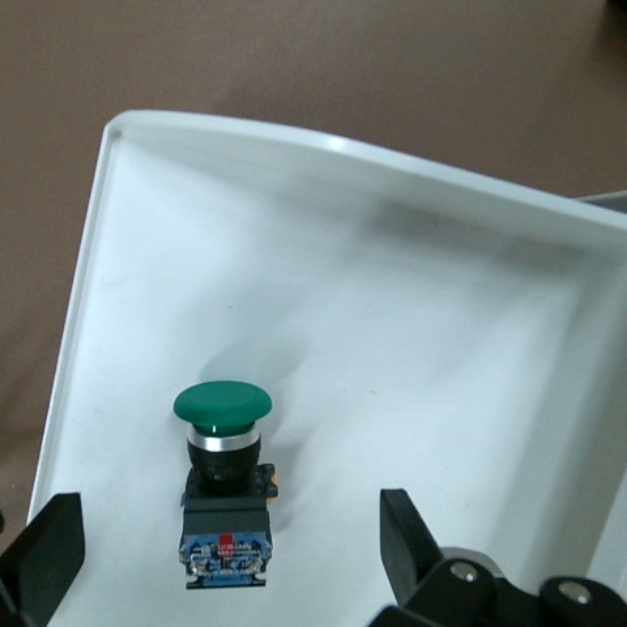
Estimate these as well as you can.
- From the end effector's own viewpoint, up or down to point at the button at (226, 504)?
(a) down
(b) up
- a
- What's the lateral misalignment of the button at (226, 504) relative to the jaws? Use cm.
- left: 0.4 centimetres
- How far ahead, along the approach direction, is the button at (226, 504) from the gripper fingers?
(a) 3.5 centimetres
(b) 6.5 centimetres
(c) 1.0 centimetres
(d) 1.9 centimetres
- a
